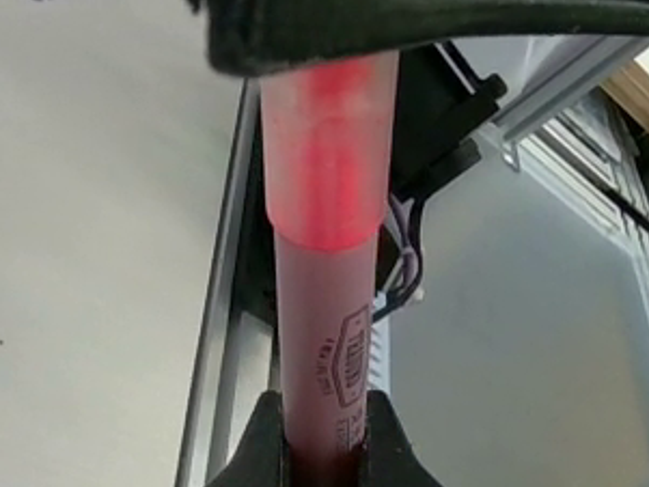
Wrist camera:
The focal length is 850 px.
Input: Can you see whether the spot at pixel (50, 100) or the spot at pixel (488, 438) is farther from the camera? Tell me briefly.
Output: That would be the spot at pixel (488, 438).
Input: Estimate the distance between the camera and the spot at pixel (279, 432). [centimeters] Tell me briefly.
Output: Its depth is about 12.1 cm.
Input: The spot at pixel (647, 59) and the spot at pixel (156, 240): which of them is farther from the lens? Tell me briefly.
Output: I think the spot at pixel (647, 59).
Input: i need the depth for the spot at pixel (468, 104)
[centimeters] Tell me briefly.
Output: 43.3 cm or so.
